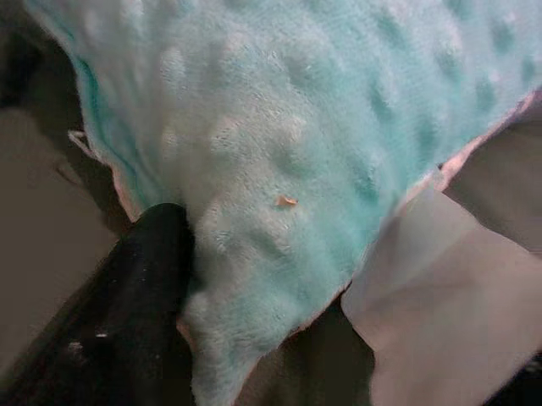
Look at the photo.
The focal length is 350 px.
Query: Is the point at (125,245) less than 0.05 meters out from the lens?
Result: no
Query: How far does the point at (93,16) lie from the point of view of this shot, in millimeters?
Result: around 99 millimeters
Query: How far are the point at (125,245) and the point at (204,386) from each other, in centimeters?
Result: around 3.5 centimeters
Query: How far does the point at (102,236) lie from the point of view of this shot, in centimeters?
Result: around 12.1 centimeters
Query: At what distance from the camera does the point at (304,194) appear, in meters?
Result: around 0.070 meters
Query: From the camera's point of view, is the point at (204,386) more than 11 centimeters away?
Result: no
